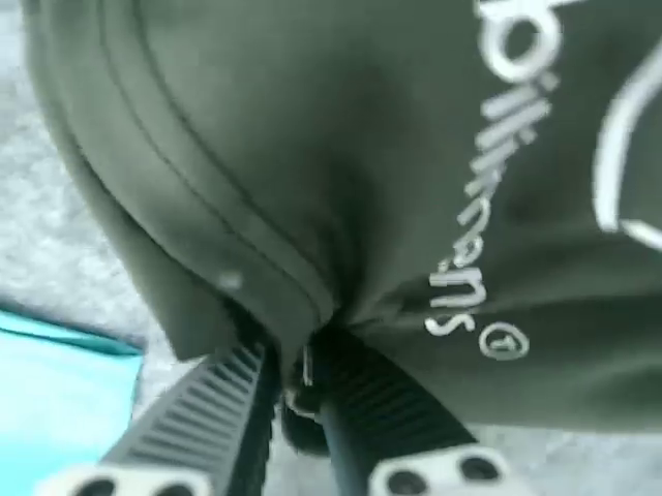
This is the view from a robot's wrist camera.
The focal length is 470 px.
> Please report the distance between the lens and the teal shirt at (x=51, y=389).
15.5 cm
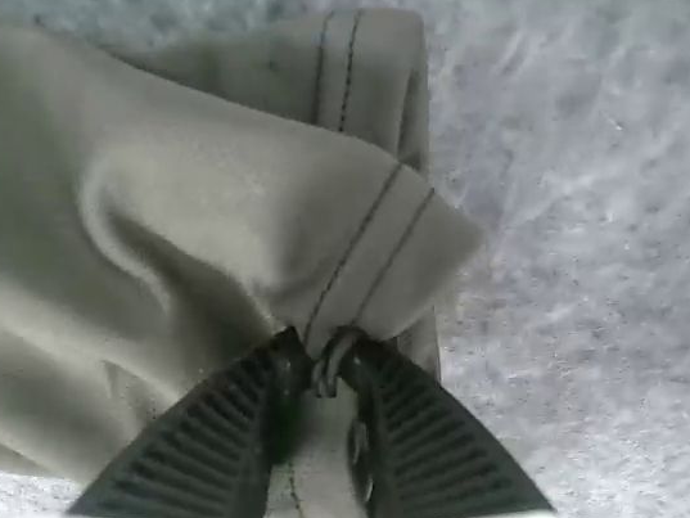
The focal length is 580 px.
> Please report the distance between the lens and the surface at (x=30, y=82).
13.1 cm
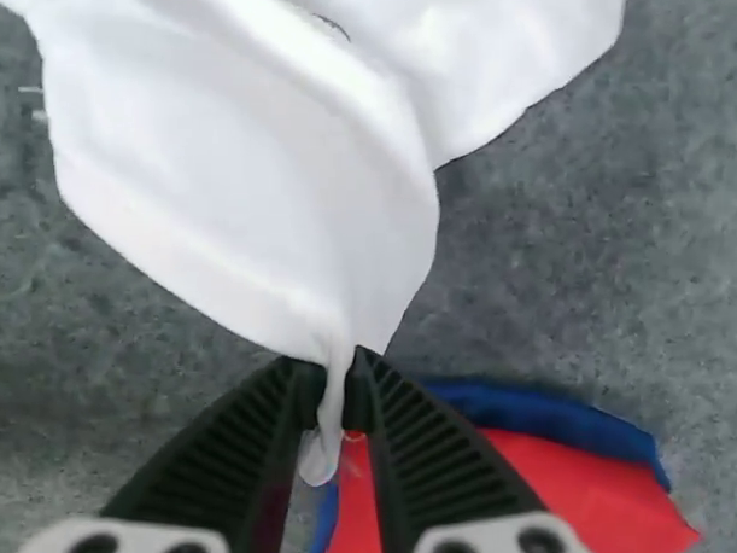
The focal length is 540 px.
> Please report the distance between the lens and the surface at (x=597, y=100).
23.5 cm
